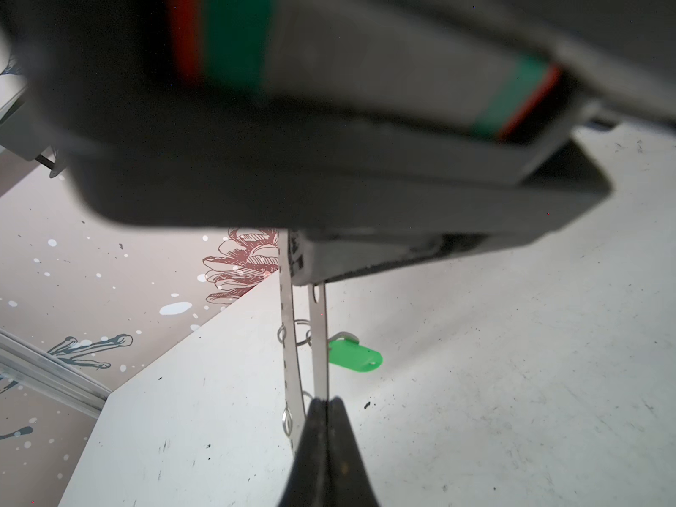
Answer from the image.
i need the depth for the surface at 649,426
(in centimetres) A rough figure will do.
About 19 centimetres
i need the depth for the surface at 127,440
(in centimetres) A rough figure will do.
About 46 centimetres
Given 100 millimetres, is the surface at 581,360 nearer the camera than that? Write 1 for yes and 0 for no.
0
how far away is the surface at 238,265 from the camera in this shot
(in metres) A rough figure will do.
About 0.59 metres
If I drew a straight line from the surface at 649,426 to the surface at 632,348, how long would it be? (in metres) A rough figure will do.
About 0.05 metres
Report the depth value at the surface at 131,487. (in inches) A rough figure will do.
About 15 inches
